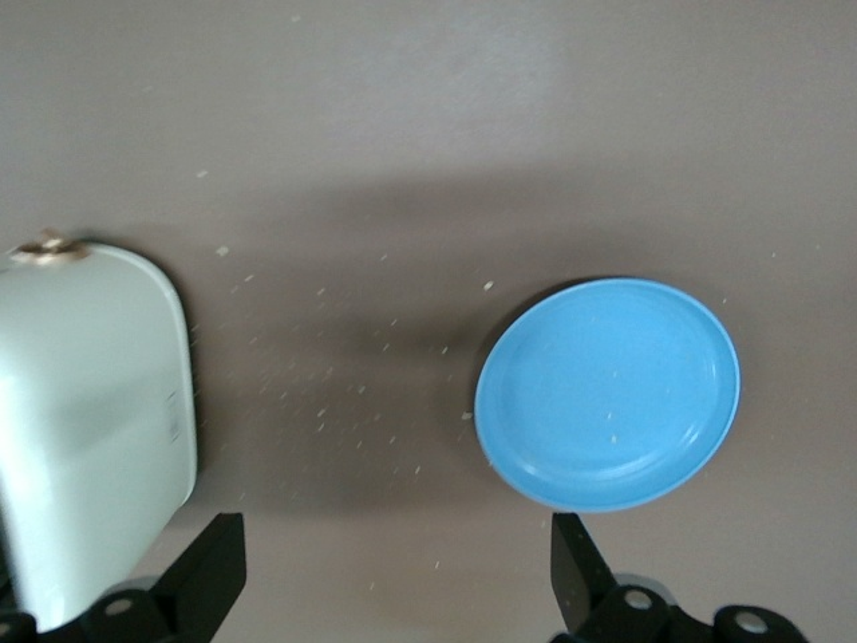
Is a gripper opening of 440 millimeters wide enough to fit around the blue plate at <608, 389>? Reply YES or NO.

YES.

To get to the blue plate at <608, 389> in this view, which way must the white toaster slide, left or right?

Right.

